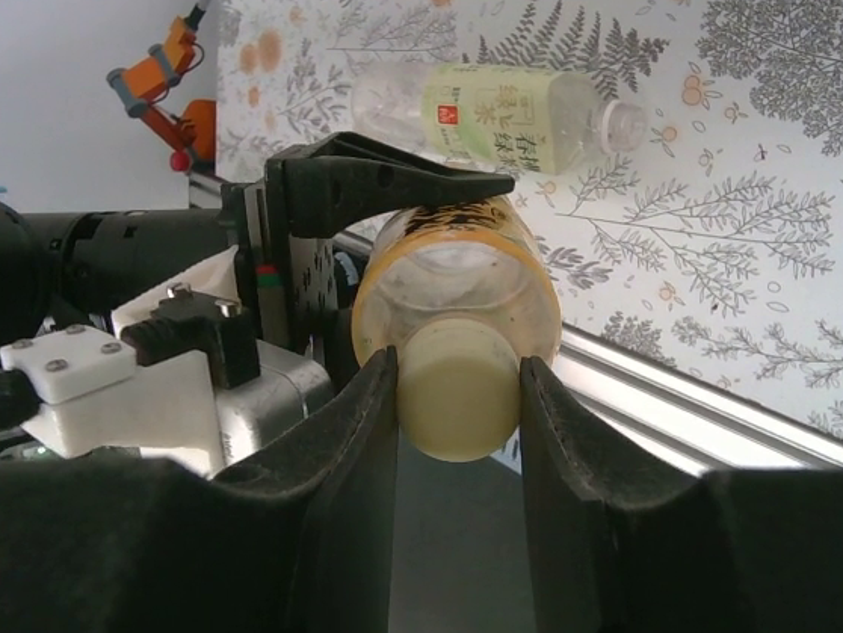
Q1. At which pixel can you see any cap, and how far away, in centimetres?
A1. [453, 405], 14cm

